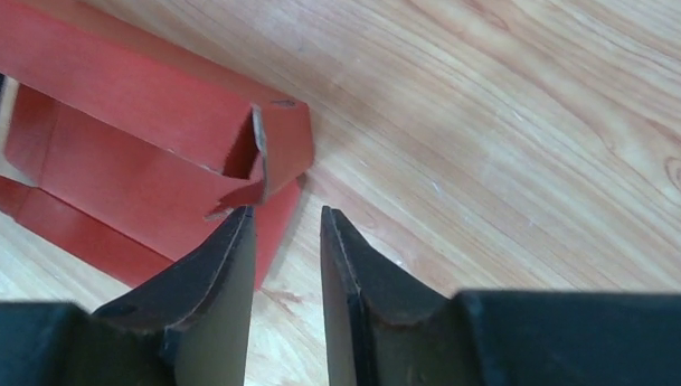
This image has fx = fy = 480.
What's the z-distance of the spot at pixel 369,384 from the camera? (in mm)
60
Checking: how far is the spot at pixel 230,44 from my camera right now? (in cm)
20.9
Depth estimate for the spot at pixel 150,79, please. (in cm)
13.7
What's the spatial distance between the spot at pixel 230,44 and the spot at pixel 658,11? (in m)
0.165
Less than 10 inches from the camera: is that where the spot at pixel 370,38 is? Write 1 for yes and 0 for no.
1
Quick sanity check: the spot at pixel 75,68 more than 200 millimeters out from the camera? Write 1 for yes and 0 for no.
0
